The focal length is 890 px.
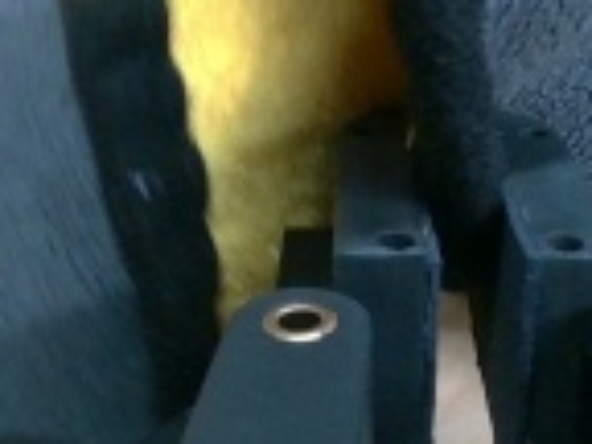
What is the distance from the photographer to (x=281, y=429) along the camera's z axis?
0.205ft

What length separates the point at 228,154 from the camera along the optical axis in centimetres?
11.9

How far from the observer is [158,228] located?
119 mm

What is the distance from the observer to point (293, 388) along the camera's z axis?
0.217ft

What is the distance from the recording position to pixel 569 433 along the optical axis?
8.1 centimetres

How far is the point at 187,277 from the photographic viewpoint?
0.12 meters

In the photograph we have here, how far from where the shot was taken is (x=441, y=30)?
82mm

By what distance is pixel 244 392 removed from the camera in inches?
2.61
